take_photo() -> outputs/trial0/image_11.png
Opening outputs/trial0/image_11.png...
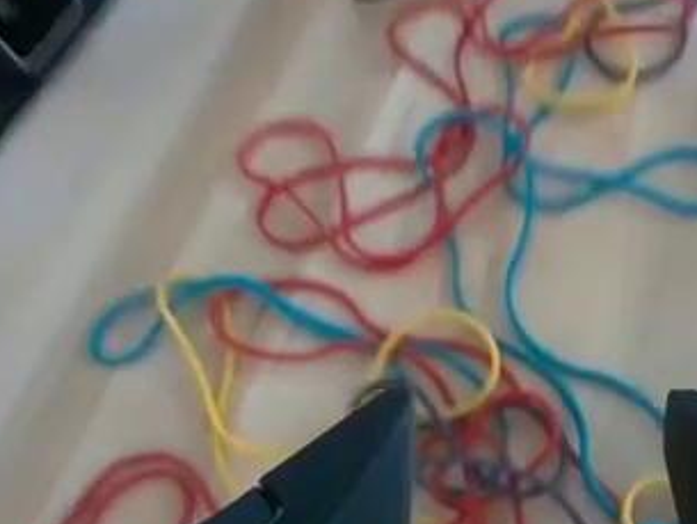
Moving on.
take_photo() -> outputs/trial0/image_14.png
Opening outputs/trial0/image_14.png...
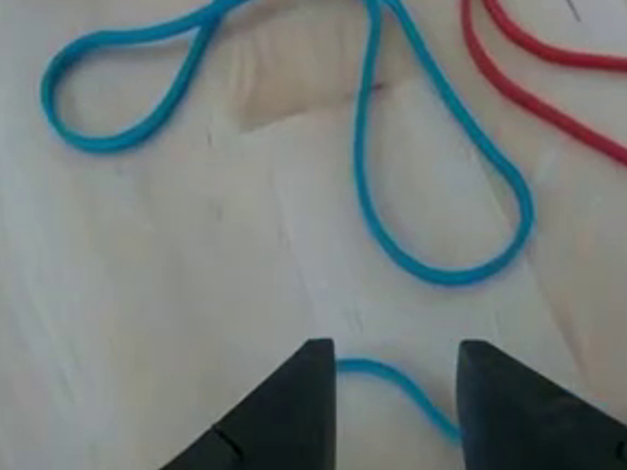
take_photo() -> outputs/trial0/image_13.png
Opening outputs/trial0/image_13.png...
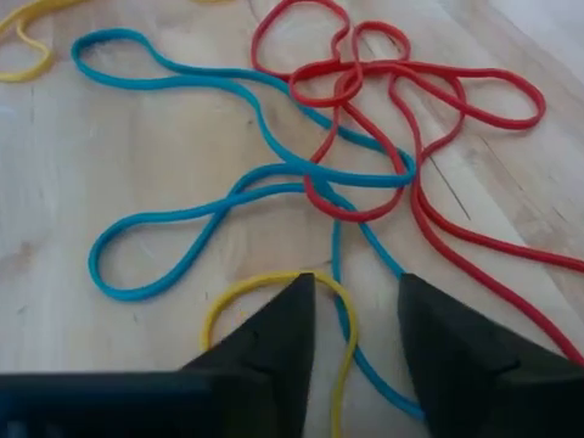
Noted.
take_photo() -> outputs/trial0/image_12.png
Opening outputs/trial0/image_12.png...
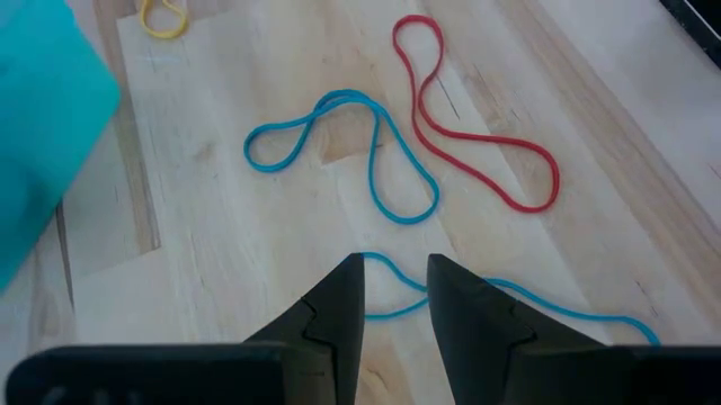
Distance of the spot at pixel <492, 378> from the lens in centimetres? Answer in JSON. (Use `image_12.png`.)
{"result_cm": 6.5}
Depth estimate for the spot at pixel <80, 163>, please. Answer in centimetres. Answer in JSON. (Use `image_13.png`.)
{"result_cm": 13.8}
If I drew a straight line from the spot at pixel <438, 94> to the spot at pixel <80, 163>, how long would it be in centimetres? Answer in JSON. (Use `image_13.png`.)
{"result_cm": 13.2}
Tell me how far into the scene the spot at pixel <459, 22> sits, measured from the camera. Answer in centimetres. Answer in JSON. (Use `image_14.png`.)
{"result_cm": 15.3}
